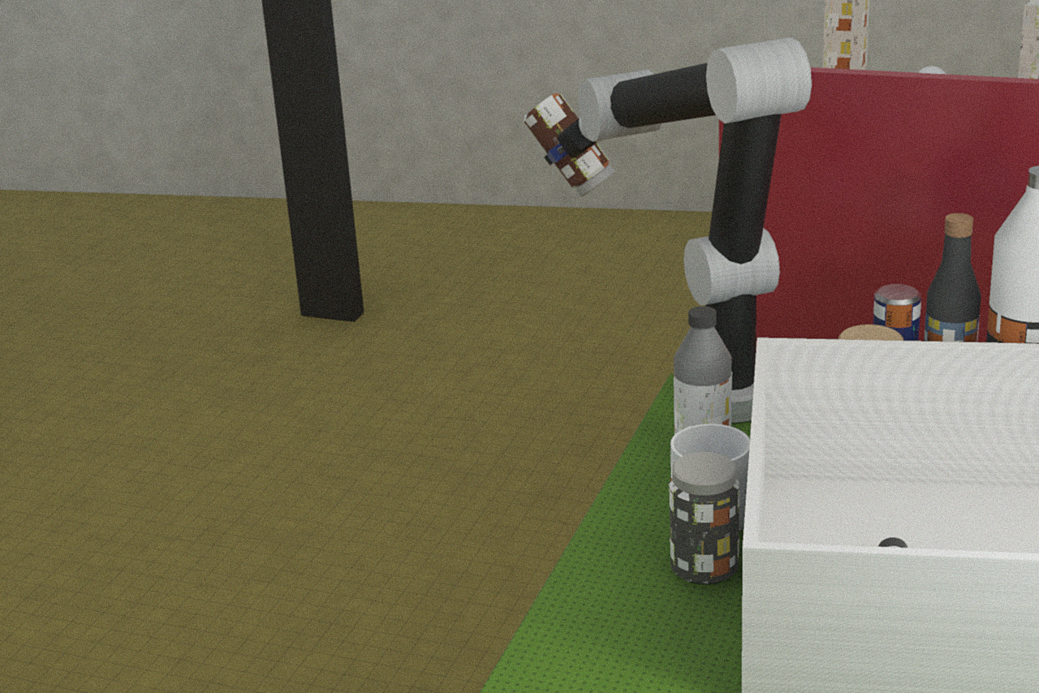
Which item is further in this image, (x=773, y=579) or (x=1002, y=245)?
(x=1002, y=245)

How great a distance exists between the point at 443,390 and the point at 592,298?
23.71 inches

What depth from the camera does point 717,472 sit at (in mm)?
1597

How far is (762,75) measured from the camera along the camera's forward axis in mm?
1683

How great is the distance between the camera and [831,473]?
1.788 metres

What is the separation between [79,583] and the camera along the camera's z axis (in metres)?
3.223

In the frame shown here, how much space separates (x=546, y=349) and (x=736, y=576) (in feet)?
7.869

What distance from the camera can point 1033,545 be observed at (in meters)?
1.661

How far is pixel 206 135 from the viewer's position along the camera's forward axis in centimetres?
501.7

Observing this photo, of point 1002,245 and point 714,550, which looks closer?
point 714,550

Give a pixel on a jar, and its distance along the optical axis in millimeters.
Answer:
[704,518], 1594 millimeters

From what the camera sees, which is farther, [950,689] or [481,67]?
[481,67]

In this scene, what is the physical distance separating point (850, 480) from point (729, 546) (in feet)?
0.770

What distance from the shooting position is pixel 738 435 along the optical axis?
68.10 inches

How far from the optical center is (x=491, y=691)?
1.503m

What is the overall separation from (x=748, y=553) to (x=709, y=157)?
340.4cm

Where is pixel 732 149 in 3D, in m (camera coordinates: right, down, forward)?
(0.227, -0.210, 1.755)

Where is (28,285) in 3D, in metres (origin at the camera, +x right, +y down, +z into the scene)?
(-1.358, -0.170, 4.558)
